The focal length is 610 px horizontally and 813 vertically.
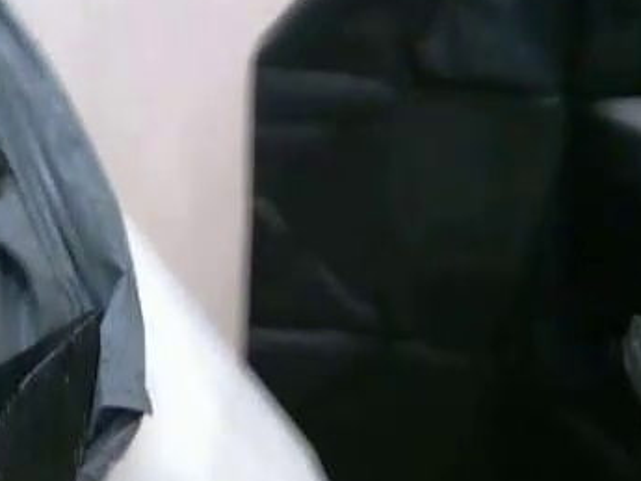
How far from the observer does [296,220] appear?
0.384 m

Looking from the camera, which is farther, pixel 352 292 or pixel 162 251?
pixel 162 251

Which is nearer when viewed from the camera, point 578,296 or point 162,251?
point 578,296

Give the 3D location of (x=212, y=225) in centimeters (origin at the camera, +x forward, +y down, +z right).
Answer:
(51.3, -0.9, -9.2)

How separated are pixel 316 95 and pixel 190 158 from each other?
0.187 m

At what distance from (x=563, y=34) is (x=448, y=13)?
6.5cm

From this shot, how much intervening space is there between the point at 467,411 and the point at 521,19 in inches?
6.84

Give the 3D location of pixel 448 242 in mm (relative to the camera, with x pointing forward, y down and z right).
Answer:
(370, 1, 77)

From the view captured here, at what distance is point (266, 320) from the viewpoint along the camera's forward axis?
1.287 feet

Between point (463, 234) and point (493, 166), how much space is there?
3.4cm

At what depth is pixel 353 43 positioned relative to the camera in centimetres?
37.2

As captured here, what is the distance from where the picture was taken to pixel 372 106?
376 millimetres

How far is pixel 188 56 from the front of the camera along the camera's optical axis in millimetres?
525

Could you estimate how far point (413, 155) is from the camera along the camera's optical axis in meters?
0.375

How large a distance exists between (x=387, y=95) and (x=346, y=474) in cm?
18.8

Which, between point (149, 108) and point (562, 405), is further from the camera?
point (149, 108)

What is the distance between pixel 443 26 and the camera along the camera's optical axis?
0.365 meters

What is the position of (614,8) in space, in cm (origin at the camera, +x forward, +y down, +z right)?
(28.6, -7.8, 13.3)

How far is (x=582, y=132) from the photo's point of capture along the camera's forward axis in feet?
1.032

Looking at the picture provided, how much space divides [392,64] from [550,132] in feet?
0.313

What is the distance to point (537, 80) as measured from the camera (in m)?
0.343
